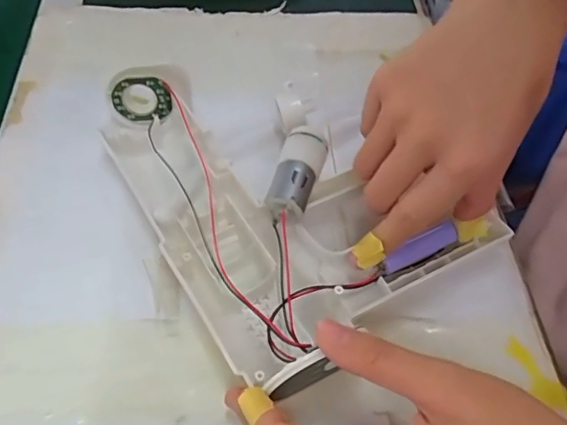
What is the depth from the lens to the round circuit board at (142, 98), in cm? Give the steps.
Edges: (111, 99), (172, 99)
Real size across the view: about 4.2 cm
Apparent size = 172 - 111 = 61 px
Focal length: about 510 px
Distance = focal length * real size / apparent size = 510 * 4.2 / 61 = 35.1 cm
